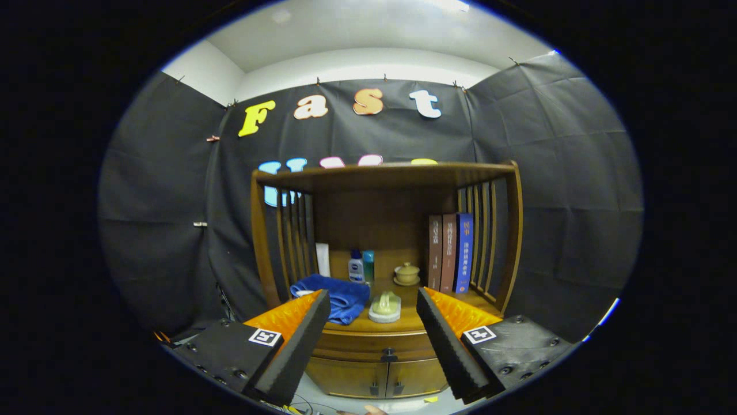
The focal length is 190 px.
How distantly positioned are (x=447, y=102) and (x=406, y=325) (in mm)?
1468

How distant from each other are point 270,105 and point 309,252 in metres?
1.32

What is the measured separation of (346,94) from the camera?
1071mm

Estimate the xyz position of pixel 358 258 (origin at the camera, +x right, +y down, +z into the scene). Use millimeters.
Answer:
(-49, 167, 622)

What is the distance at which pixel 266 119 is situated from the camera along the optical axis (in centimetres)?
102.3

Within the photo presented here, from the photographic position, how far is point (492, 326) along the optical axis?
2.42 inches

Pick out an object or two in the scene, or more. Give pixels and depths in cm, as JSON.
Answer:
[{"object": "little lidded ceramic pot", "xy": [406, 274], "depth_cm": 55.9}, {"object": "countertop", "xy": [403, 320], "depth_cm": 36.9}, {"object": "wooden cabinet", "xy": [380, 346], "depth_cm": 30.7}, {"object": "blue towel", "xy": [337, 293], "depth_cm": 41.1}, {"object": "white dish", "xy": [386, 305], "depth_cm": 38.7}]

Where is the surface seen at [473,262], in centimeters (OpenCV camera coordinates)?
(30.0, 16.1, 48.8)

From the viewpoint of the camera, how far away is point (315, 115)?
1.05 metres

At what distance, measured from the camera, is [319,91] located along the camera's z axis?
1.08 m

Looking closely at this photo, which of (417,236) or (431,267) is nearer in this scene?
(431,267)

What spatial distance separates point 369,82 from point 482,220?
1.38m

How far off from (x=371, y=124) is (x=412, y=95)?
455 mm

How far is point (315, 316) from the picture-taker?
0.325 ft

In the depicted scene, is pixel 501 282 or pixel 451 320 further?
pixel 501 282

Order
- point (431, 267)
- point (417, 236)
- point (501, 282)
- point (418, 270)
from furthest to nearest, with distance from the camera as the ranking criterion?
point (417, 236) → point (418, 270) → point (431, 267) → point (501, 282)

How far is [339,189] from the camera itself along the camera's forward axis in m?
0.59

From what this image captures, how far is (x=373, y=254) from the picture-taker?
586 millimetres
